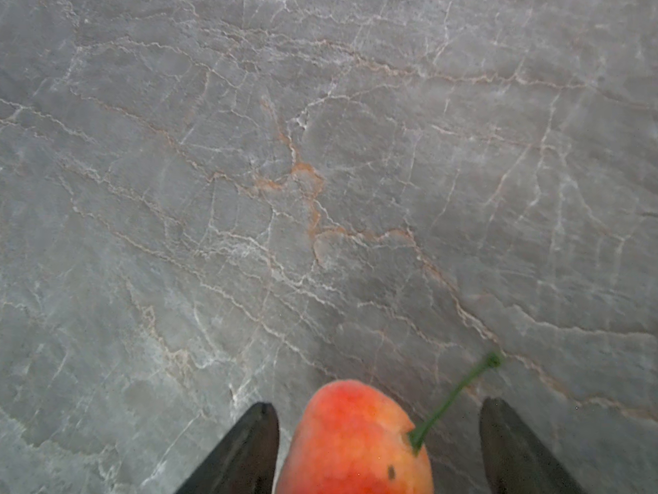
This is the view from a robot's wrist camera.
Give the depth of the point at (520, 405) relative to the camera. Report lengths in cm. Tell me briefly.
Close to 9.9 cm.
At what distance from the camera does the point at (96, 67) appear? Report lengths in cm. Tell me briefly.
About 19.3 cm from the camera.
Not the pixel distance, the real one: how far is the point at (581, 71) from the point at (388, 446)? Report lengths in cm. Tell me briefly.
Straight line: 13.1 cm.
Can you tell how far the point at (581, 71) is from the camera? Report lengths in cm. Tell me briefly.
Somewhere near 10.6 cm.
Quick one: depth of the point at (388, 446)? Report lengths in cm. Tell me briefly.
The depth is 8.2 cm.
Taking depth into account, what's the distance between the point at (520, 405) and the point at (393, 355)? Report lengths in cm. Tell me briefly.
~4.1 cm
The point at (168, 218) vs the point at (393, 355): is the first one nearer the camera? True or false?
false
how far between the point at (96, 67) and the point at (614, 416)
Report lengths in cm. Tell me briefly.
approx 26.6 cm
